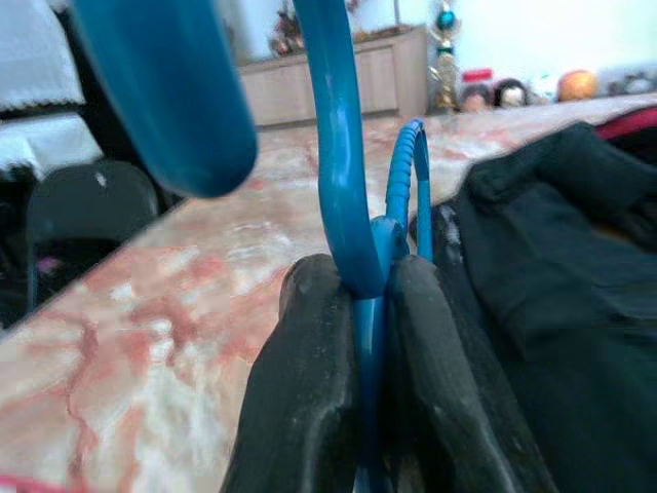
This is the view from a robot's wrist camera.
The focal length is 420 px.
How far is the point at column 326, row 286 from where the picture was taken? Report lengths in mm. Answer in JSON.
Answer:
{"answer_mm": 75}
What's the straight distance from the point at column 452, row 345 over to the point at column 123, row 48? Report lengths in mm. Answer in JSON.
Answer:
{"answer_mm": 66}
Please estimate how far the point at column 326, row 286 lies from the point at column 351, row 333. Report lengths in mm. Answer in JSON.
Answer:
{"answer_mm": 12}
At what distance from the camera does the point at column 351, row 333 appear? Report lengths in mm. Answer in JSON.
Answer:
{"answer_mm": 66}
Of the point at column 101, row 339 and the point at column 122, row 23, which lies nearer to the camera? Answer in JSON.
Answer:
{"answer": "point at column 122, row 23"}
